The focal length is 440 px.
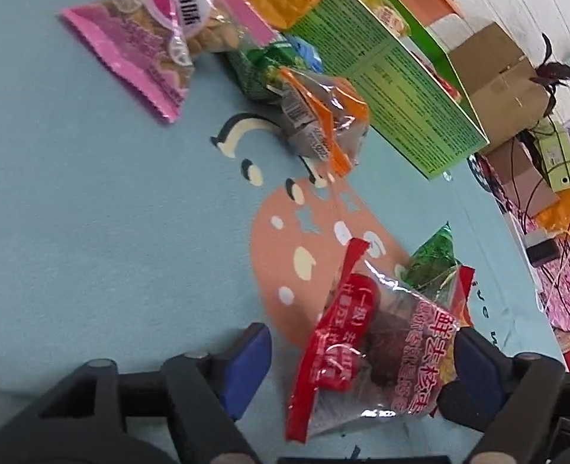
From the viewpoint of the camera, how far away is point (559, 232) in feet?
4.085

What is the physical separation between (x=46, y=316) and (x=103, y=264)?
0.027 m

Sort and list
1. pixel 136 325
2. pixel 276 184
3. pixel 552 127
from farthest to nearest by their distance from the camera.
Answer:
pixel 552 127, pixel 276 184, pixel 136 325

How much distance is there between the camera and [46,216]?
0.124 metres

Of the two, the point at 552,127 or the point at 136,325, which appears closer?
the point at 136,325

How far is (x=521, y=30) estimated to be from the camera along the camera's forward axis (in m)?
0.871

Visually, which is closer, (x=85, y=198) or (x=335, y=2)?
(x=85, y=198)

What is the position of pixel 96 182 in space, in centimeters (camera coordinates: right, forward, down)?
(-6.7, 14.5, -1.7)

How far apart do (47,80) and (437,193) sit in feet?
1.113

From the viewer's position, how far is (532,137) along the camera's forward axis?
3.296 feet

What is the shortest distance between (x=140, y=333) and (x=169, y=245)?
0.120ft

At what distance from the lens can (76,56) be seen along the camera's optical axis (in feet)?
0.534

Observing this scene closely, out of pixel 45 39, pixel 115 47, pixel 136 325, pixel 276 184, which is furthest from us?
pixel 276 184

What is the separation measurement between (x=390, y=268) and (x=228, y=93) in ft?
0.453

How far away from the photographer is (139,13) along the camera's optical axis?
16.6 cm

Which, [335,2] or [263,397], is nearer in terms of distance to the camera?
[263,397]

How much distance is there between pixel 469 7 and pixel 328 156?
0.824m

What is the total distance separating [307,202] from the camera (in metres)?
0.231

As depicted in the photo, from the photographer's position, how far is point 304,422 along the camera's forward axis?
134 mm

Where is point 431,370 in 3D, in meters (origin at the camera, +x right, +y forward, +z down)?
(0.047, 0.136, 0.046)

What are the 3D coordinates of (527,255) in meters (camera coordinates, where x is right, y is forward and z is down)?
(0.476, 0.779, 0.048)

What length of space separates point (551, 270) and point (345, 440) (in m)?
1.124

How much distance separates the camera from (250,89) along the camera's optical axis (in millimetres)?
236
